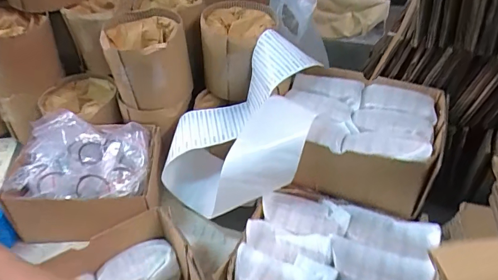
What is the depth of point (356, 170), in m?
0.471
